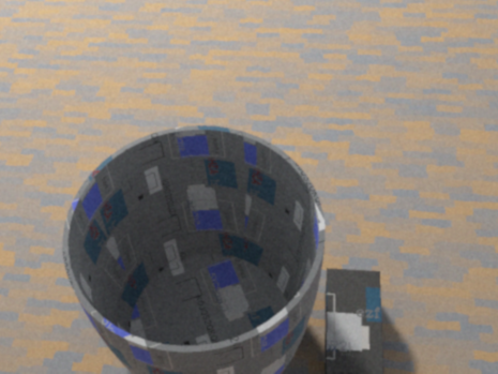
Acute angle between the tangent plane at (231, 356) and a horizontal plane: 88 deg
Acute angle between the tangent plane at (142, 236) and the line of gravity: 9 deg
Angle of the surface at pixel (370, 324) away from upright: 90 deg
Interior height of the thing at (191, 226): 0.18 metres
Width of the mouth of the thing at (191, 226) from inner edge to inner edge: 0.20 metres
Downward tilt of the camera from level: 55 deg
